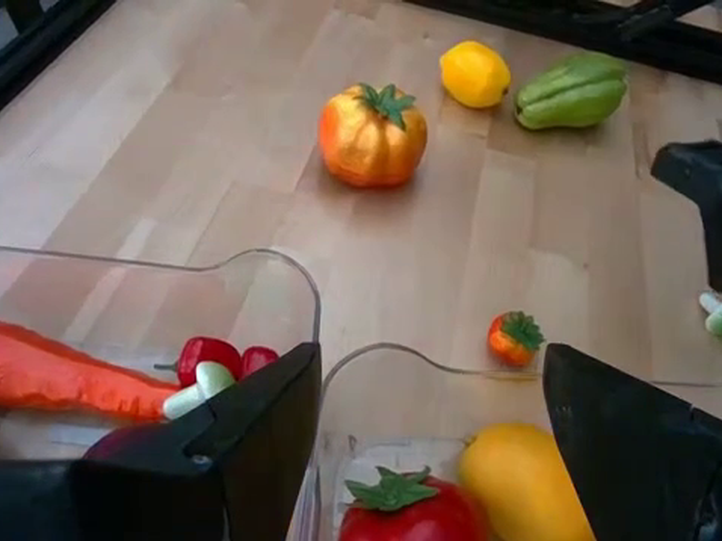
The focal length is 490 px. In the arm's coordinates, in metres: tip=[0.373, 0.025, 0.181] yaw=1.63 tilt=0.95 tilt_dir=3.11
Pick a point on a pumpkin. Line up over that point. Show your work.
Pumpkin: pixel (373, 135)
Spot straight below the gripper: (381, 482)
Offset right in the picture ≈ -0.010 m
Offset up in the picture ≈ 0.227 m
Picture right, in the arm's axes = (cos(yaw), sin(yaw)) = (cos(1.63), sin(1.63)) = (-0.059, 0.998)
Picture up, in the arm's axes = (-sin(yaw), cos(yaw)) = (-0.998, -0.059)
Move = offset right × picture right + offset up × picture up = -0.010 × (-0.059, 0.998) + 0.227 × (-0.998, -0.059) = (-0.226, -0.023) m
Target = tip + move = (0.373, 0.025) + (-0.226, -0.023) = (0.147, 0.002) m
Distance to move = √((-0.226)² + (-0.023)²) = 0.227 m
Lined up to begin with (within 0.02 m)? 0.227 ≥ 0.02, so no
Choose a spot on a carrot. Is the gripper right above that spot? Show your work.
Carrot: pixel (43, 372)
Spot straight below the gripper: (381, 482)
Offset right in the picture ≈ -0.172 m
Offset up in the picture ≈ 0.051 m
Picture right, in the arm's axes = (cos(yaw), sin(yaw)) = (cos(1.63), sin(1.63)) = (-0.059, 0.998)
Picture up, in the arm's axes = (-sin(yaw), cos(yaw)) = (-0.998, -0.059)
Move = offset right × picture right + offset up × picture up = -0.172 × (-0.059, 0.998) + 0.051 × (-0.998, -0.059) = (-0.041, -0.175) m
Target = tip + move = (0.373, 0.025) + (-0.041, -0.175) = (0.332, -0.150) m
Distance to move = √((-0.041)² + (-0.175)²) = 0.180 m
Lined up (within 0.02 m)? 0.180 ≥ 0.02, so no
